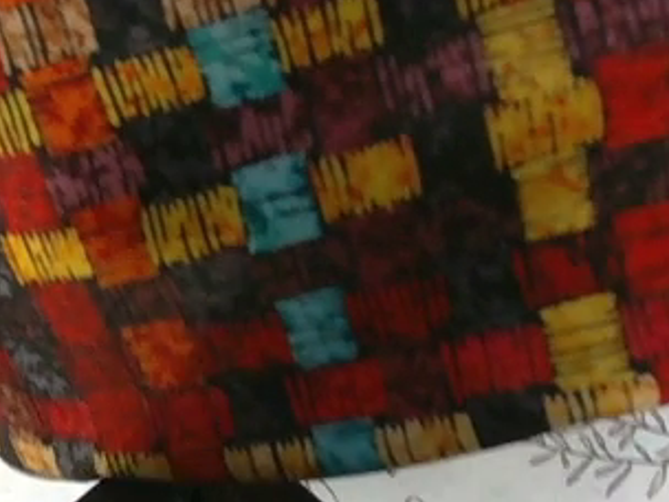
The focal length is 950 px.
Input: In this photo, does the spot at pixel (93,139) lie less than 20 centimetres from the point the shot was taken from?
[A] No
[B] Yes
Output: [B]
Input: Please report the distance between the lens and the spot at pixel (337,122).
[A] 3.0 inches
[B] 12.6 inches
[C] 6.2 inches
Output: [A]
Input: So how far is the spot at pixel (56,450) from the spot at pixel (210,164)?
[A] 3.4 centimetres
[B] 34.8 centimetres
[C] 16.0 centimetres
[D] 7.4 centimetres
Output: [A]
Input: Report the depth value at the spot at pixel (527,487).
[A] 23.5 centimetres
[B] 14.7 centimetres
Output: [B]
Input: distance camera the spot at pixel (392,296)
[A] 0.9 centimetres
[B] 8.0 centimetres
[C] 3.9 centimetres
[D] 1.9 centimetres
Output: [B]
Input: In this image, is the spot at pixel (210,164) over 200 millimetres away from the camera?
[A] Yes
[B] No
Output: [B]
